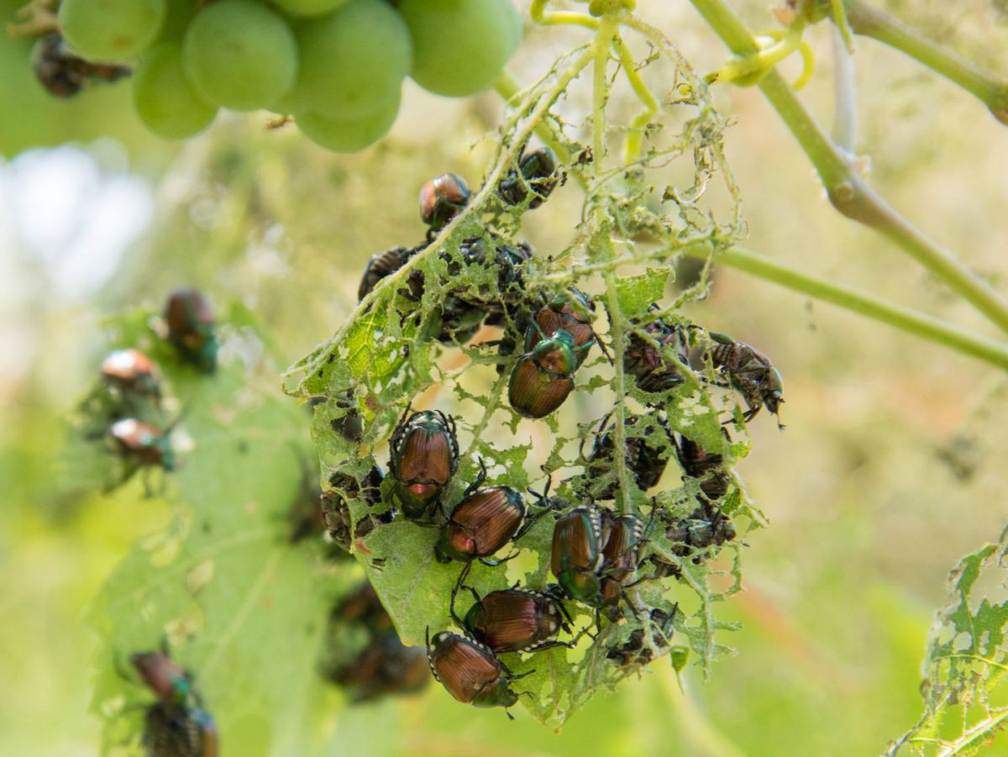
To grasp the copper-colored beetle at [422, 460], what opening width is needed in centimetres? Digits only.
0.7

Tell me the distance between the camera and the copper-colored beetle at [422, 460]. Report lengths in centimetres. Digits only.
16.8

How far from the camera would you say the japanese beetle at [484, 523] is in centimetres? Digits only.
16.5

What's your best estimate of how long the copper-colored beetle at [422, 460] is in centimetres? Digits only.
1.2

